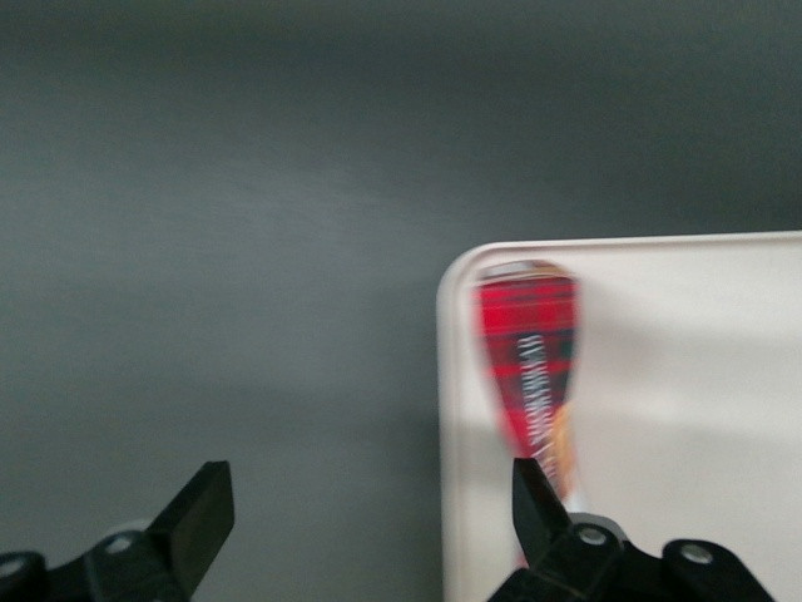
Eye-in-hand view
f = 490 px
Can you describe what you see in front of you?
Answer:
I see a pale, cream-coloured tray on a plain dark grey surface, with a red plaid packet inside it near one corner. The packet has white lettering and looks a bit blurry. Two black gripper fingers reach in from the bottom of the view.
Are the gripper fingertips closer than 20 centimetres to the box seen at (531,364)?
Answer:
Yes.
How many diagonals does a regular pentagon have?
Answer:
A regular pentagon has five diagonals.
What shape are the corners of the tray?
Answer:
Rounded
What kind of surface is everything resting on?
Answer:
A plain dark grey surface
